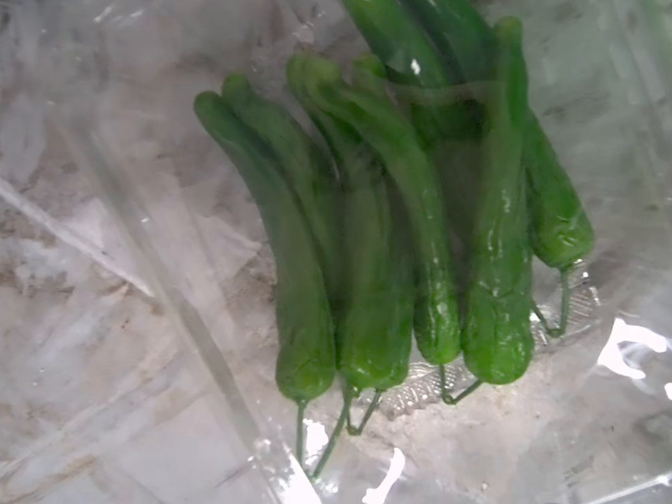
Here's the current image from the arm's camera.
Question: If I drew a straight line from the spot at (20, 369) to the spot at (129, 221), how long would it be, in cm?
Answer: 9 centimetres

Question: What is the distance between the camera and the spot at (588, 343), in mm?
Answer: 171 millimetres

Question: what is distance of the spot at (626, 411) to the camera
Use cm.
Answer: 17 centimetres

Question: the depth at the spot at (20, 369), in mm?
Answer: 204 millimetres

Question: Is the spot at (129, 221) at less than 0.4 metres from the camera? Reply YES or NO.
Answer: YES

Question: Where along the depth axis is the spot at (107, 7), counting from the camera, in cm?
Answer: 17 centimetres

